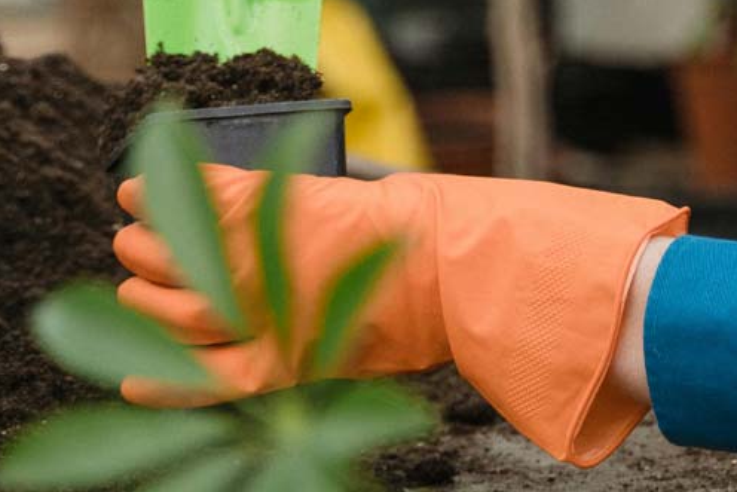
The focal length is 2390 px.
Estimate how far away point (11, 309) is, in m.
1.090
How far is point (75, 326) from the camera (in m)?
0.680
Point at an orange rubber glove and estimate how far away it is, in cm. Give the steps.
Position in the image: (431, 296)
Edge pixels: (128, 269), (623, 305)
Span in pixels = sqrt((623 - 128)^2 + (305 - 269)^2) = 496 px
Real span ≈ 19.1 cm
Depth = focal length * real span / span in pixels = 2390 * 19.1 / 496 = 92.0 cm
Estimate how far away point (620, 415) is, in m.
0.938
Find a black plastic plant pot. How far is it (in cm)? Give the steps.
Position in the image: (256, 131)
Edge pixels: (116, 155), (342, 128)
Span in pixels = sqrt((342 - 116)^2 + (155 - 128)^2) = 228 px
Real span ≈ 9.0 cm
Depth = focal length * real span / span in pixels = 2390 * 9.0 / 228 = 94.3 cm
